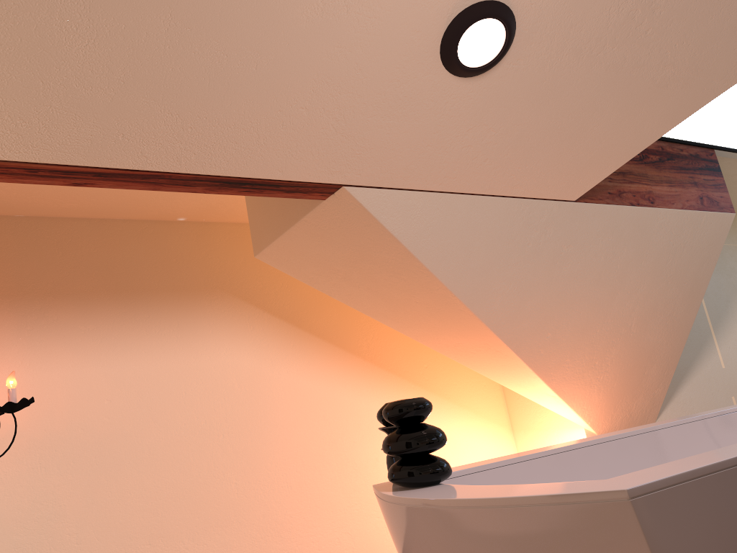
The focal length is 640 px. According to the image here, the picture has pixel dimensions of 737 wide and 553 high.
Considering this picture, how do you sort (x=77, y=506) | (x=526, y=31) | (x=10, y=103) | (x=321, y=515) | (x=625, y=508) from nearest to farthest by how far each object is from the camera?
(x=625, y=508)
(x=10, y=103)
(x=526, y=31)
(x=77, y=506)
(x=321, y=515)

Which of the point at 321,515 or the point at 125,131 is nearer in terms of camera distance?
the point at 125,131

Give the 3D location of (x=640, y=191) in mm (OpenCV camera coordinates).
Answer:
(1226, -495, 2870)

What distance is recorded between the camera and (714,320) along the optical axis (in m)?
4.27

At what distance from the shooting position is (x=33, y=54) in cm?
140

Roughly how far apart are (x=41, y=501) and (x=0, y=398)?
442 millimetres

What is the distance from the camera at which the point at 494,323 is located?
104 inches

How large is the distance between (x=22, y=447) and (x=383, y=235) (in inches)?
66.2

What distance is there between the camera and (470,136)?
6.90 feet

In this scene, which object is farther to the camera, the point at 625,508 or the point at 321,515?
the point at 321,515

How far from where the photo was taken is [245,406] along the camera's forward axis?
305cm

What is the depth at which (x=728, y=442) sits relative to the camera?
2353 millimetres

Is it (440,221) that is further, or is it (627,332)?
(627,332)

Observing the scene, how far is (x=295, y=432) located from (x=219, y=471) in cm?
42

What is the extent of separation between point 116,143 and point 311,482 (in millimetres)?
2018

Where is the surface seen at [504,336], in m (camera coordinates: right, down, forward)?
(0.58, 0.15, 2.71)

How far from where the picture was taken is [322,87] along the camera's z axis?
5.74ft

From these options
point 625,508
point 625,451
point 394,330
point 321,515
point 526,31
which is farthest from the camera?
point 394,330

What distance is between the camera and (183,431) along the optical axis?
9.45 ft

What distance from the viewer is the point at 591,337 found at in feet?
9.93

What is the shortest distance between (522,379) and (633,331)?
0.65 metres

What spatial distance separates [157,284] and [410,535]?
204 cm

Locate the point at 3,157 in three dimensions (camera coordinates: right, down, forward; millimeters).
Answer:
(-874, -347, 1529)
